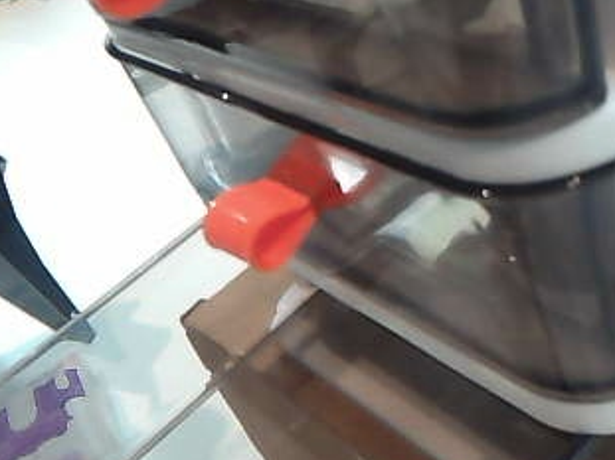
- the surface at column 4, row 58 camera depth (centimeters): 79.2
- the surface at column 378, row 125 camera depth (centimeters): 12.3
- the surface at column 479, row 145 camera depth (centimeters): 10.8
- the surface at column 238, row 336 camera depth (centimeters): 25.9
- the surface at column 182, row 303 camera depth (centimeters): 29.7
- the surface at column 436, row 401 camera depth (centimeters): 21.6
